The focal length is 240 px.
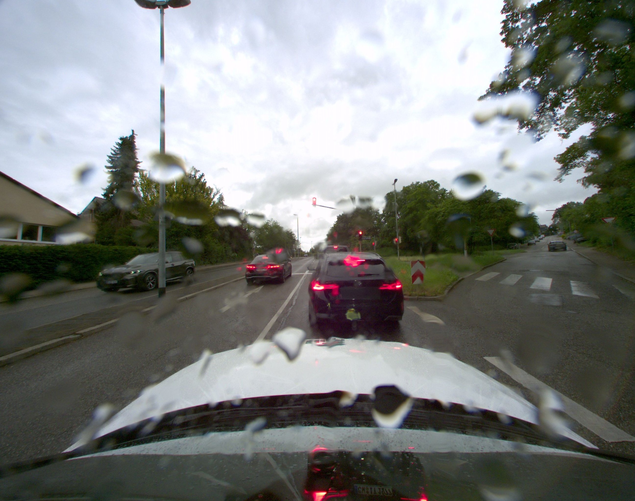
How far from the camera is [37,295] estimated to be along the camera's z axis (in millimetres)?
10430

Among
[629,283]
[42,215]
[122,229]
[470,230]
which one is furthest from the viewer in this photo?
[122,229]

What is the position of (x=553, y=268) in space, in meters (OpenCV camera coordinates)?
(13.20, 1.08, 13.54)

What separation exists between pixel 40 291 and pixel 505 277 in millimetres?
22208

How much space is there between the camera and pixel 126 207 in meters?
25.2

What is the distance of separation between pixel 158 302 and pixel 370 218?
2172 inches

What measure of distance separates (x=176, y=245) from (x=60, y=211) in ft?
29.2

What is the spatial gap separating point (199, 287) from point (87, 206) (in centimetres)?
3823

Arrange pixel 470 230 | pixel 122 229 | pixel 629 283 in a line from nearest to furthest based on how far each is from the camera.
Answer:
1. pixel 629 283
2. pixel 470 230
3. pixel 122 229

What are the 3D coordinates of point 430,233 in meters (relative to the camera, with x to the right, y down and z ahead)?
(9.32, -1.33, 20.37)

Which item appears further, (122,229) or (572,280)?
(122,229)

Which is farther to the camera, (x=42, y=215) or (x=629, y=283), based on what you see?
(x=42, y=215)

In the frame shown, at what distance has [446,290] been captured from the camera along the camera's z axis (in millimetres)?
7827

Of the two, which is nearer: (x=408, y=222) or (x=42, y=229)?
(x=42, y=229)

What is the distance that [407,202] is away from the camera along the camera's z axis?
46.1m

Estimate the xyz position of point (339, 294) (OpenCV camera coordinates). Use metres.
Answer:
(0.32, 0.80, 4.25)

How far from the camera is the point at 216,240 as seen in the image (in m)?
36.1

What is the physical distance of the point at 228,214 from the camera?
124 ft

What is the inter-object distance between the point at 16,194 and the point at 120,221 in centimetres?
728

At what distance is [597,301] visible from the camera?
6.05 meters

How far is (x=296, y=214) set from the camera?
2212 inches

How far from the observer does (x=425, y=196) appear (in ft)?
135

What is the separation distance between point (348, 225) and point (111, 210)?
49648 millimetres
